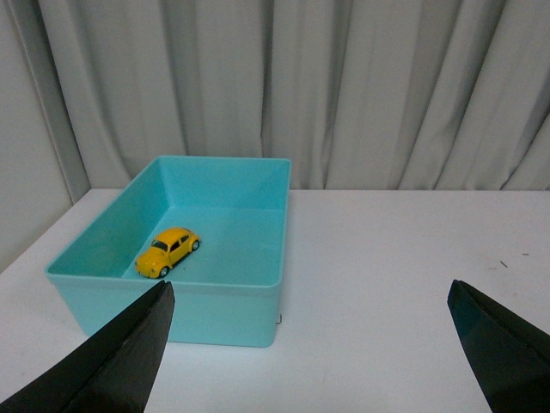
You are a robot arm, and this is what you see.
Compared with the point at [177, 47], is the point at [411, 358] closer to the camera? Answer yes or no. yes
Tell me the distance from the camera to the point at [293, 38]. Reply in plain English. Roughly 20.6 inches.
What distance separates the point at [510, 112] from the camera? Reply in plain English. Around 23.0 inches.
